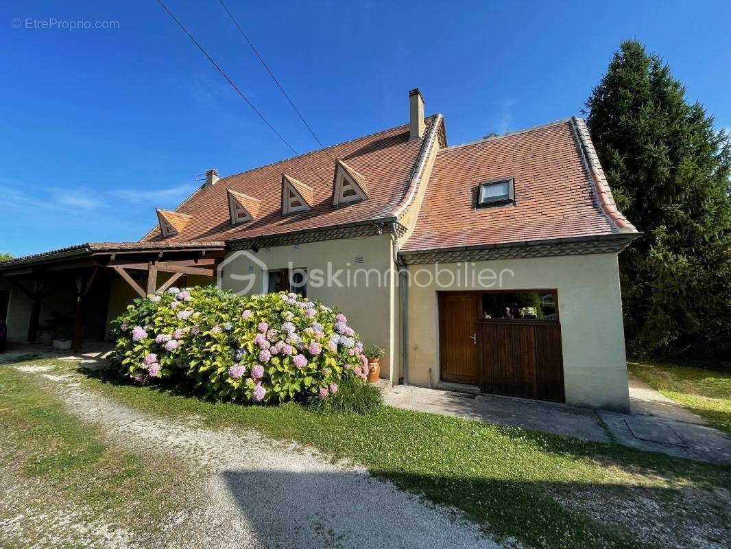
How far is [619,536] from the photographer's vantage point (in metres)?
2.57

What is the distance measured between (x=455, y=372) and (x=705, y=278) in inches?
403

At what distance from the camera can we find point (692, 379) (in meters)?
8.99

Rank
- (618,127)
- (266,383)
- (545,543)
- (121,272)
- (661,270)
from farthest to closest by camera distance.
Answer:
(618,127) → (661,270) → (121,272) → (266,383) → (545,543)

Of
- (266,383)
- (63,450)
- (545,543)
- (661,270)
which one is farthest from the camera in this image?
(661,270)

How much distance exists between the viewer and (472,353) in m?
7.51

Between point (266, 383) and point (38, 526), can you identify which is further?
point (266, 383)

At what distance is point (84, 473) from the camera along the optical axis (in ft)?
10.9

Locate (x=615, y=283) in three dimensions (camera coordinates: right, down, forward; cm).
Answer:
(508, 17, 598)

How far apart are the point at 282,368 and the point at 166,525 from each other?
292 cm

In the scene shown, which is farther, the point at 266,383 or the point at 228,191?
the point at 228,191

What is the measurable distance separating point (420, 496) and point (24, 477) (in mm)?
4372

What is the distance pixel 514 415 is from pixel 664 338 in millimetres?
9834

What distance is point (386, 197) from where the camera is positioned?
28.8 ft

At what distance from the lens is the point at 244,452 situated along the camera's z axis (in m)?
3.91

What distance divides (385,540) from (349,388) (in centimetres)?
328

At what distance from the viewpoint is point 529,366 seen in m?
6.69

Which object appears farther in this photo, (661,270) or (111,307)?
(111,307)

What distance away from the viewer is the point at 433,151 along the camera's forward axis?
1114 centimetres

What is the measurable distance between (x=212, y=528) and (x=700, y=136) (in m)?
19.4

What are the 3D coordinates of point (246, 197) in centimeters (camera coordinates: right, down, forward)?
(-485, -315, 1202)

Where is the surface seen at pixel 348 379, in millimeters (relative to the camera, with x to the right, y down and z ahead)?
(-340, 2131, 5965)

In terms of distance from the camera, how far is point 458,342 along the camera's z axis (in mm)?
7668
